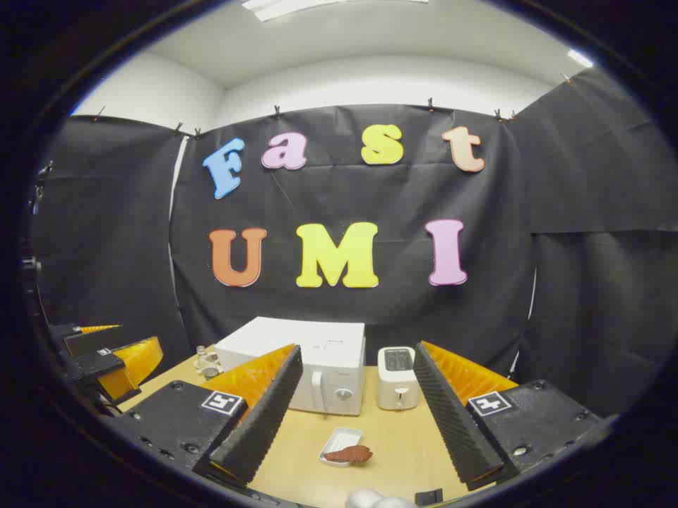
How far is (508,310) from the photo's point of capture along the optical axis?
833mm

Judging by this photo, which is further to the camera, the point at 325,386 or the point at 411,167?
the point at 411,167

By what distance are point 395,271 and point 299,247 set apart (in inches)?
17.37

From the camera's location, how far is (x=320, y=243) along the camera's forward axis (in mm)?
1006

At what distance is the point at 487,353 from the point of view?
0.848 meters

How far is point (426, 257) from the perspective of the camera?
3.000ft

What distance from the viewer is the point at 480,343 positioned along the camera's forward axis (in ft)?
2.806

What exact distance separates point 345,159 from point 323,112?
0.379m

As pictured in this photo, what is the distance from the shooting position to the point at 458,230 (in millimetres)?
888

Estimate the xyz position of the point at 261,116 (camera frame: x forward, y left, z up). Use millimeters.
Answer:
(1020, 458, 894)

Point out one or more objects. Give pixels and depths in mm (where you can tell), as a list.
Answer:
- white toaster (397, 377): 518 mm
- small jar (205, 361): 546 mm
- small white tray (337, 443)

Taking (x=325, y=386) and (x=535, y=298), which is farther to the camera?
(x=535, y=298)

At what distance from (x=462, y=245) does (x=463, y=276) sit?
0.497 ft

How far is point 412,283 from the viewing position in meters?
0.919

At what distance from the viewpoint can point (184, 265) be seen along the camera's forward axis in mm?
1027

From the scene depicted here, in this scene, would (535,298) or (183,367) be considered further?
(535,298)

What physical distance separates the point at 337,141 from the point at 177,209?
3.204ft

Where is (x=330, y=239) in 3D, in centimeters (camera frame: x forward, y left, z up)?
(100.1, 3.9, 7.3)
